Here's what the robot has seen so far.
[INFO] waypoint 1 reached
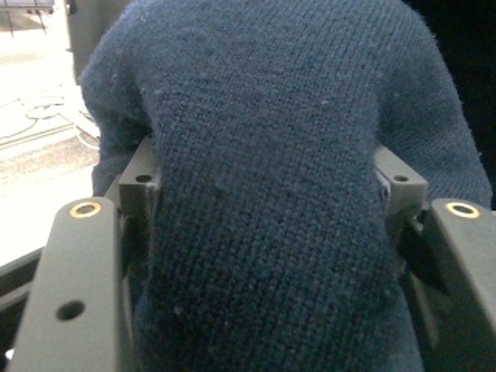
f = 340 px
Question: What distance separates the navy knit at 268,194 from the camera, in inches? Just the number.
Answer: 3.1

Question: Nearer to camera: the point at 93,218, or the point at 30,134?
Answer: point at 93,218

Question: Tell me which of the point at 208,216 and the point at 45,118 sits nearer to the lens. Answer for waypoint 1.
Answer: point at 208,216

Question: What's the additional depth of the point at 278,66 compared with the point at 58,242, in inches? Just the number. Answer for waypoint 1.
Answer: 0.9

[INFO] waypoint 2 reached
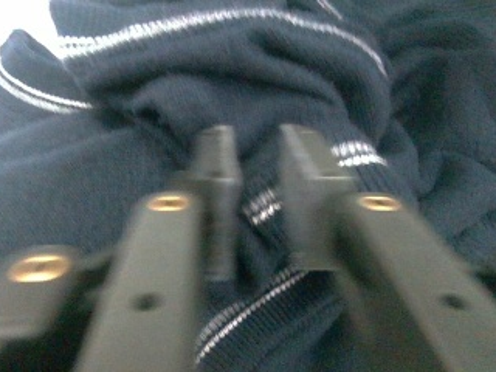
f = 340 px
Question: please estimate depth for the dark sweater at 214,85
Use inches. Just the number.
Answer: 4.5

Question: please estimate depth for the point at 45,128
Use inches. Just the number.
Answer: 5.0

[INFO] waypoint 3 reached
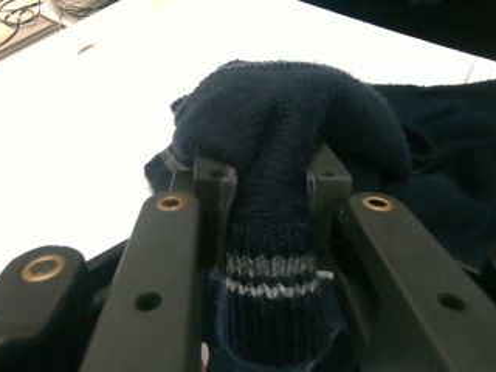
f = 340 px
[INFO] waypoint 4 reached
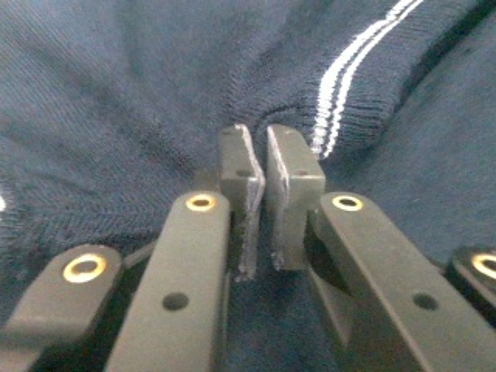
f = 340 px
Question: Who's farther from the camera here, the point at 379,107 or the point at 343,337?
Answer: point at 379,107

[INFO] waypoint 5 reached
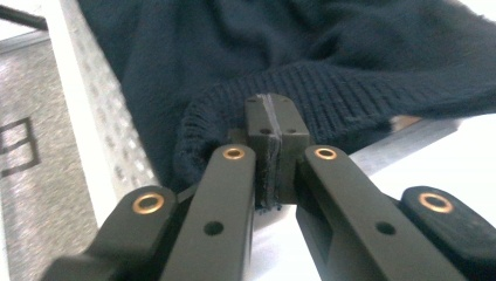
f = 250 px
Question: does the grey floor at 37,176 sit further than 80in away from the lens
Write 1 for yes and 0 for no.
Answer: 0

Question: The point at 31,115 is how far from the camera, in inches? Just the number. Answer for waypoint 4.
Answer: 5.0

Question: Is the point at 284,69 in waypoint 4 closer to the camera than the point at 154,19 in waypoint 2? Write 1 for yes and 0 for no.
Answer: 0

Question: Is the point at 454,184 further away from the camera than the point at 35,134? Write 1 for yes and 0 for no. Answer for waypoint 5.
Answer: 0

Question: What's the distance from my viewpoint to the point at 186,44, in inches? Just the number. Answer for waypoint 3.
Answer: 16.4

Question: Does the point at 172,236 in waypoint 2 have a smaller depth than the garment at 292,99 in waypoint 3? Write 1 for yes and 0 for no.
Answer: 1

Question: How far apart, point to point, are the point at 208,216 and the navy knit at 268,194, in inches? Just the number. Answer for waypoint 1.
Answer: 0.6

